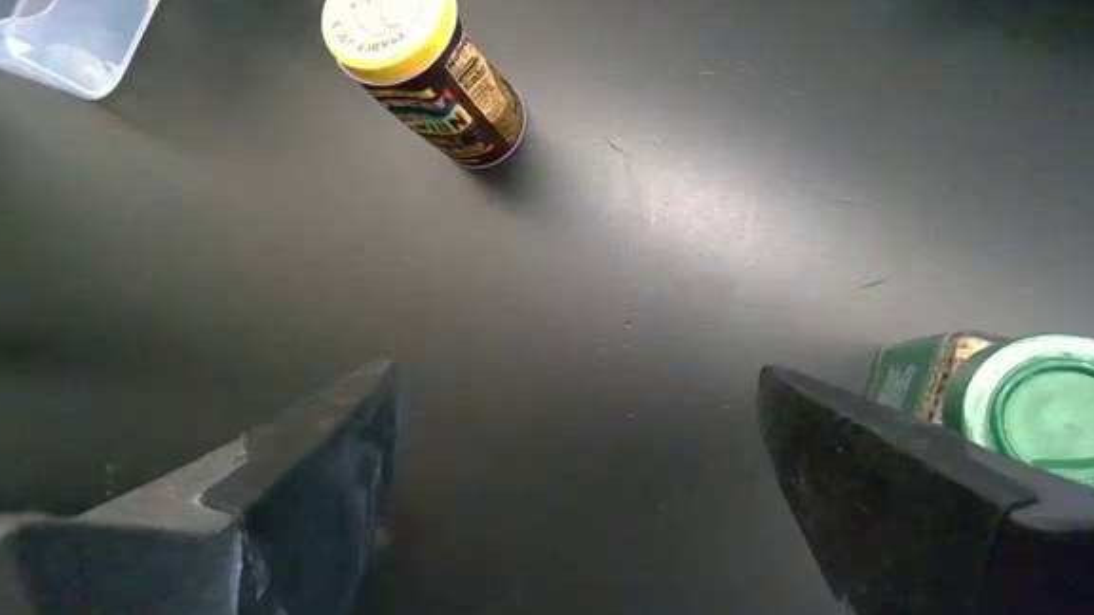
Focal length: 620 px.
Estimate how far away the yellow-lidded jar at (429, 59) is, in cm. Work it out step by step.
Real size ≈ 4.2 cm
Edge pixels: (377, 99), (464, 34)
Apparent size = sqrt((464 - 377)^2 + (99 - 34)^2) = 109 px
Depth = focal length * real size / apparent size = 620 * 4.2 / 109 = 23.9 cm
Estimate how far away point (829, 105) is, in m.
0.280
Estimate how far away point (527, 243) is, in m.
0.314
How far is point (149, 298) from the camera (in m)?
0.382
